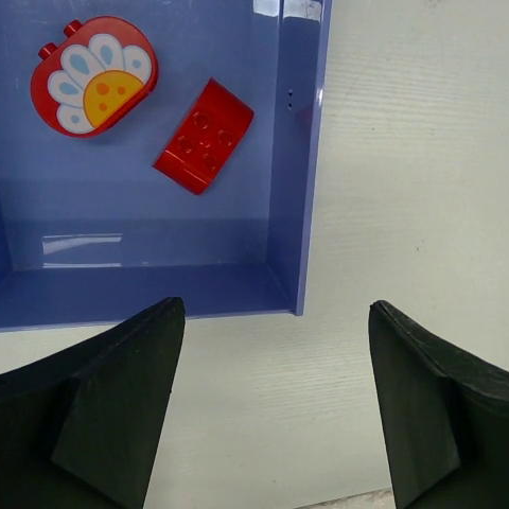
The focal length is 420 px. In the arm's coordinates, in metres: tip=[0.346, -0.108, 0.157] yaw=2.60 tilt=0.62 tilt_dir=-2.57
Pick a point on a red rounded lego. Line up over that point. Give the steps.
Red rounded lego: pixel (88, 80)
Where the gripper would land: (219, 222)
Error right in the image ≈ -0.062 m
Error up in the image ≈ 0.082 m
Image right, in the arm's axes = (cos(yaw), sin(yaw)) = (cos(2.60), sin(2.60)) = (-0.857, 0.516)
Image up, in the arm's axes = (-sin(yaw), cos(yaw)) = (-0.516, -0.857)
Move = error right * image right + error up * image up = -0.062 * (-0.857, 0.516) + 0.082 * (-0.516, -0.857) = (0.011, -0.102) m
Target = tip + move = (0.346, -0.108) + (0.011, -0.102) = (0.357, -0.210) m
Distance to move = sqrt(0.011^2 + (-0.102)^2) = 0.103 m
Lined up before the move (within 0.02 m)? 0.103 >= 0.02, so no
